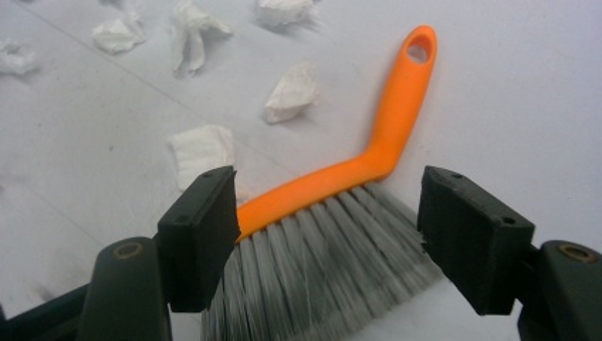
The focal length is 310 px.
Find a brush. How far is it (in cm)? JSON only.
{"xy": [328, 262], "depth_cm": 15.2}
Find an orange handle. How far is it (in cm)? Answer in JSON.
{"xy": [331, 181], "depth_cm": 16.4}
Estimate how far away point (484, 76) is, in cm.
20.6
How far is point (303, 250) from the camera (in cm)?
15.4
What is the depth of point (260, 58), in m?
0.208
